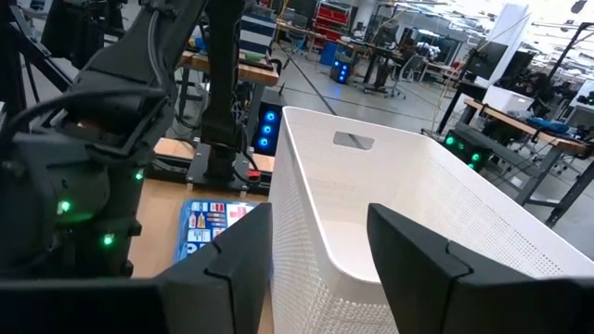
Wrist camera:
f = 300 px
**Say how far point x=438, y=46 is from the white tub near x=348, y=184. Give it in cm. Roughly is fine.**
573

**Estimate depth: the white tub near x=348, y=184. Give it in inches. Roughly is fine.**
23

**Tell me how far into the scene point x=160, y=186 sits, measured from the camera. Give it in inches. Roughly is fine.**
23

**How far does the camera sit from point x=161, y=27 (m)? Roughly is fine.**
0.29

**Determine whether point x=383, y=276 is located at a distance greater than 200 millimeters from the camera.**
no

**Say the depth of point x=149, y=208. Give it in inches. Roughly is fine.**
20

